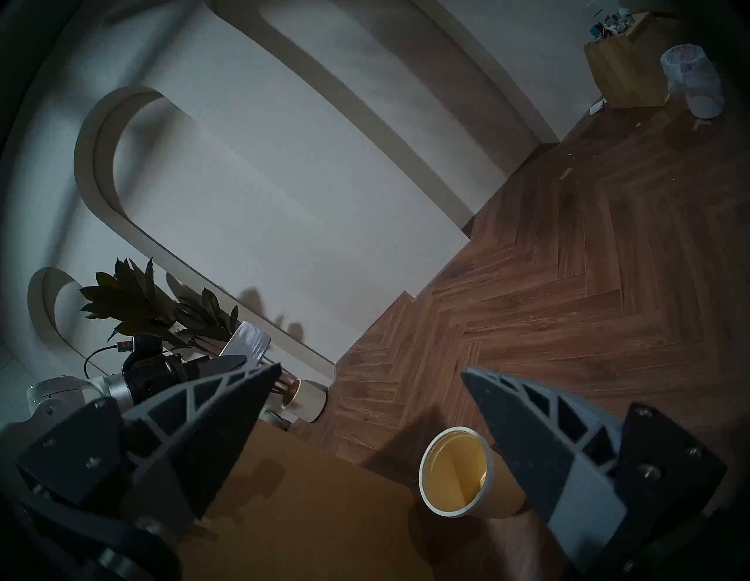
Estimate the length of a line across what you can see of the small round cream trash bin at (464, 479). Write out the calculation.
True span ≈ 22.1 cm
Edge pixels: (436, 437), (487, 517)
Span in the image = √((487 - 436)² + (517 - 437)²) = 95 px
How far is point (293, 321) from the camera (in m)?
1.964
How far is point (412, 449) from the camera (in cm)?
103.0
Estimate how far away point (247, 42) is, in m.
1.180
